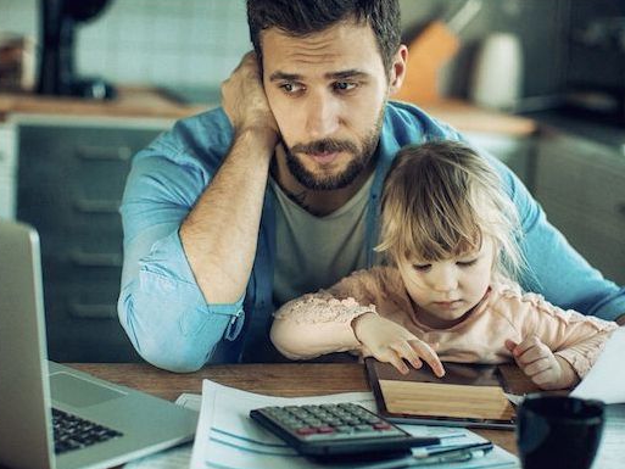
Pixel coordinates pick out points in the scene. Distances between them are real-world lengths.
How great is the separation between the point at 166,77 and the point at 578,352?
2.51m

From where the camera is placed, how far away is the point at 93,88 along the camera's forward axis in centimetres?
320

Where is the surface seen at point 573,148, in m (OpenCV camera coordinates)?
(0.74, -0.24, 3.19)

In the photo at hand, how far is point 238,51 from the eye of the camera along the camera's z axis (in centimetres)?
379

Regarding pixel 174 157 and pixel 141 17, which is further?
pixel 141 17

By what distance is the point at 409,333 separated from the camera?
144cm

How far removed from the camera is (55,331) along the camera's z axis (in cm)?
327

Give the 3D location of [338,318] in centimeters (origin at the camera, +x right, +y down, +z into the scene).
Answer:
(3, 11, 152)

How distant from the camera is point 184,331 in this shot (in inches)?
57.3

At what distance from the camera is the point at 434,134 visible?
193 centimetres

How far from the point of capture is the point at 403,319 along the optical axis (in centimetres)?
162

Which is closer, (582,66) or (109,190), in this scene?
(109,190)

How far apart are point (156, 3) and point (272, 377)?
8.36 feet

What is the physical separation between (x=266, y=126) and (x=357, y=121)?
149mm

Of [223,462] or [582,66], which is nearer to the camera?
[223,462]

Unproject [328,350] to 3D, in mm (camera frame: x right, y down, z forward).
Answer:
(22, 159, 1540)

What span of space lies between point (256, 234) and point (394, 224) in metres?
0.20

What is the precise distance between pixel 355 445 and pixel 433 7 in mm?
2966

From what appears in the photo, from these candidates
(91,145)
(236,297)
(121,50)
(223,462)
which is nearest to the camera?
(223,462)

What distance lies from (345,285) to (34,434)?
756mm

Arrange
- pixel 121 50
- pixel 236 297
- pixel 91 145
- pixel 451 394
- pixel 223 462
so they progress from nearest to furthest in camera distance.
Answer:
pixel 223 462, pixel 451 394, pixel 236 297, pixel 91 145, pixel 121 50

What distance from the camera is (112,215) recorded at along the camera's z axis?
3.19 m

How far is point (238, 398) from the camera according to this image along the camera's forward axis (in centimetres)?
125
